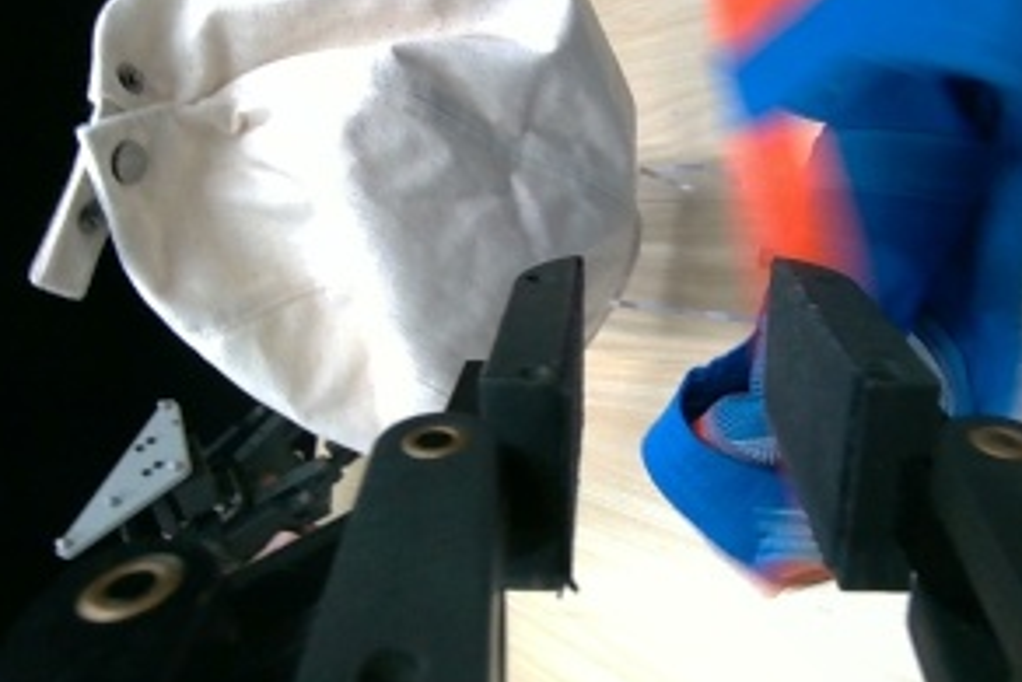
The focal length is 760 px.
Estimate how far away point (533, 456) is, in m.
0.074
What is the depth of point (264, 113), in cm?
23.7
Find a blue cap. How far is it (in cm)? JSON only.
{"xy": [901, 117], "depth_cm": 12.0}
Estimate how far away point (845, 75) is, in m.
0.120
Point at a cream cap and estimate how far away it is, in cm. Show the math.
Pixel: (379, 169)
Edges: (51, 224), (635, 156)
Size in pixels = sqrt((635 - 51)^2 + (224 - 156)^2) = 588 px
Physical size ≈ 18.5 cm
Depth = focal length * physical size / size in pixels = 760 * 18.5 / 588 = 23.9 cm
